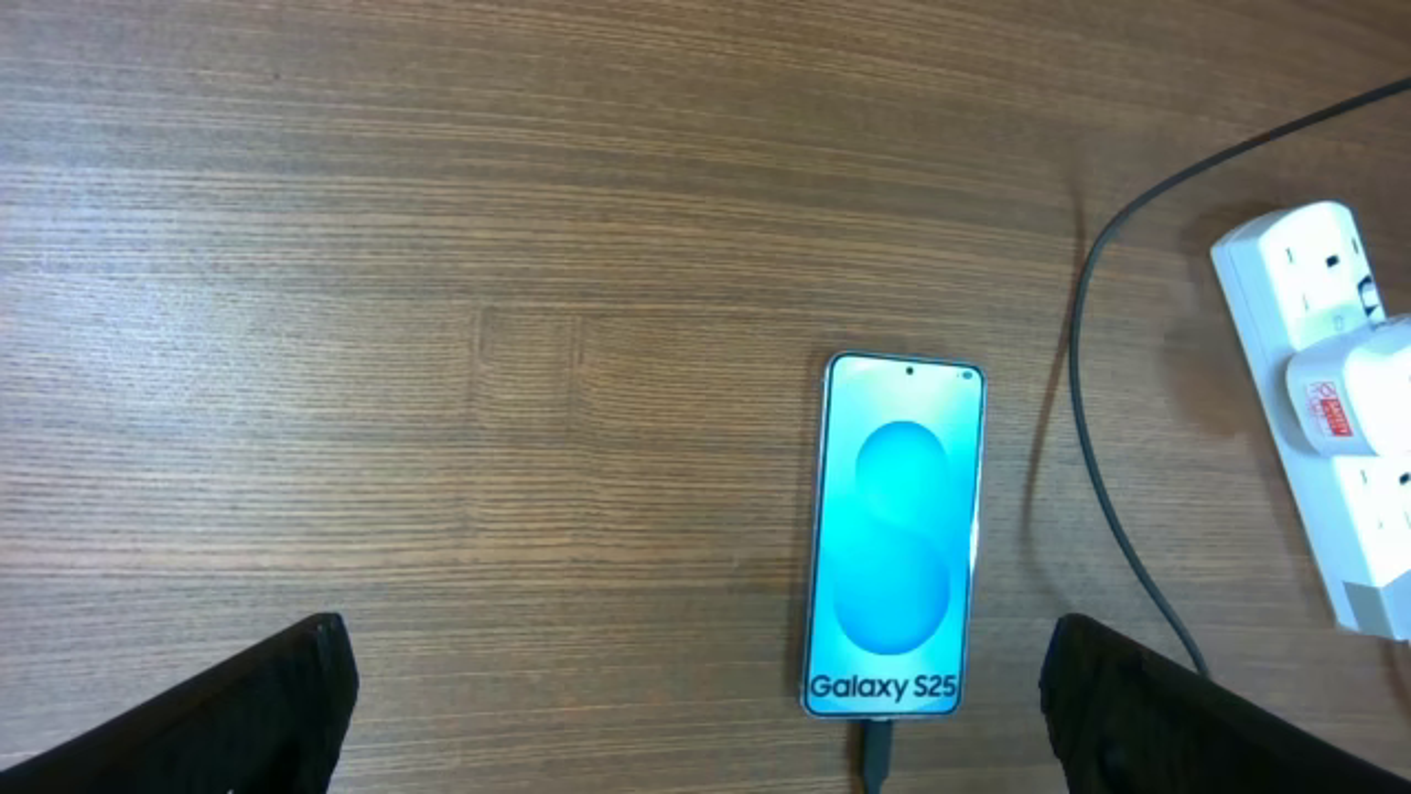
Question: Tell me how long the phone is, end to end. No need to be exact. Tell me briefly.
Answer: The longest visible dimension of the phone is 146 millimeters.

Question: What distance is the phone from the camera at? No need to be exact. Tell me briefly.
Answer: Seen from the camera, the phone lies at a depth of 291 millimeters.

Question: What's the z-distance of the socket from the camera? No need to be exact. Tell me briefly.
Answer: The estimated depth of the socket from the camera is 314 millimeters.

